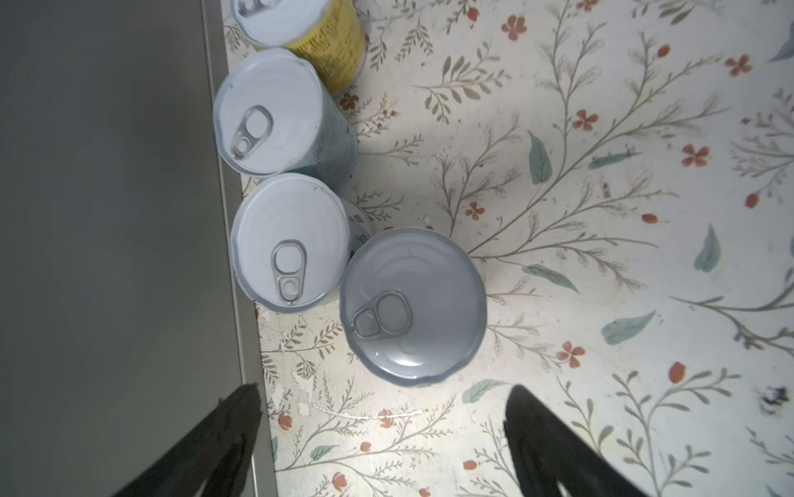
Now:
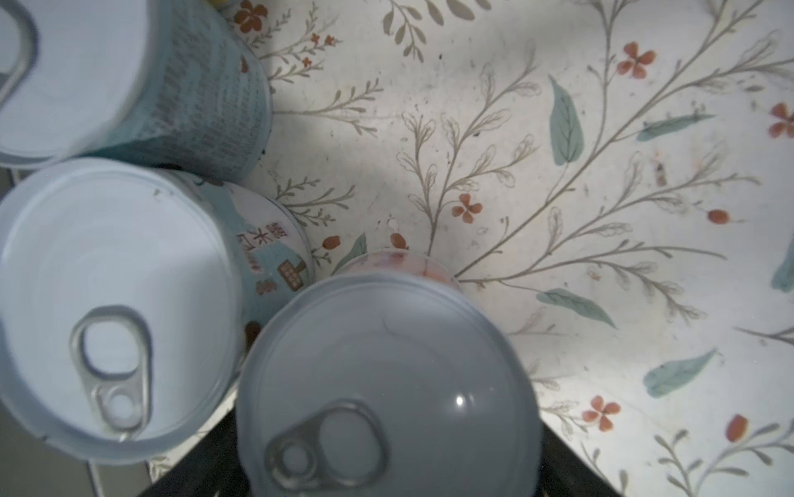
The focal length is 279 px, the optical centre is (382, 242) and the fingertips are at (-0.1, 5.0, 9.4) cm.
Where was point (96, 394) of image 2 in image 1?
[278, 281]
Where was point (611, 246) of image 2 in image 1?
[573, 237]
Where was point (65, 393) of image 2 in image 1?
[263, 281]
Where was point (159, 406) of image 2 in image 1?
[306, 289]
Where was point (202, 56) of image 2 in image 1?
[334, 127]
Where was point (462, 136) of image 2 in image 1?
[472, 166]
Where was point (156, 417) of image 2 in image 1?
[304, 295]
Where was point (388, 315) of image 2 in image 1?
[416, 247]
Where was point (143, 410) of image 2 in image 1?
[299, 291]
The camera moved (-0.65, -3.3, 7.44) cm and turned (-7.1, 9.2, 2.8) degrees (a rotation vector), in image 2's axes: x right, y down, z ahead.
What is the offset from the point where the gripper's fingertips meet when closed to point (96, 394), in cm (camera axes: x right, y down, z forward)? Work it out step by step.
Same point in image 1: (278, 281)
Lens distortion: small
Without the rotation = (278, 281) rotated by (7.1, -9.2, -2.8) degrees = (226, 254)
Parallax in y = 254 - 394 = -140 px
Pixels from centre = 254 - 242 = 12 px
Depth = (focal length * move down - pixels from centre * move ahead) / parallax = (279 * (-3.3) - 12 * 7.44) / (-140) = (-920.7 - 89.28) / (-140) = -1009.98 / (-140) = 7.2 cm
Right of the camera ≈ -7.4 cm
Down from the camera ≈ 3.7 cm
Offset = (right, down, depth) - fingertips = (-7.4, 3.7, 7.2) - (-0.1, 5.0, 9.4) = (-7.3, -1.3, -2.2) cm
Would closing now pinch that exact spot? no
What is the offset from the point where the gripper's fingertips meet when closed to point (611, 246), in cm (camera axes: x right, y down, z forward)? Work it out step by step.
Same point in image 1: (573, 237)
Lens distortion: small
Without the rotation = (573, 237) rotated by (7.1, -9.2, -2.8) degrees = (514, 196)
Parallax in x = 514 - 611 = -97 px
Pixels from centre = 514 - 382 = 132 px
Depth = (focal length * move right - pixels from centre * move ahead) / parallax = (279 * (-0.65) - 132 * 7.44) / (-97) = (-181.35 - 982.08) / (-97) = -1163.43 / (-97) = 12.0 cm
Right of the camera = (x - centre x) * depth / focal length = (611 - 382) * 12.0 / 279 = 9.8 cm
Down from the camera = (y - centre y) * depth / focal length = (246 - 242) * 12.0 / 279 = 0.2 cm
Offset = (right, down, depth) - fingertips = (9.8, 0.2, 12.0) - (-0.1, 5.0, 9.4) = (9.9, -4.8, 2.6) cm
Would closing now pinch that exact spot? no
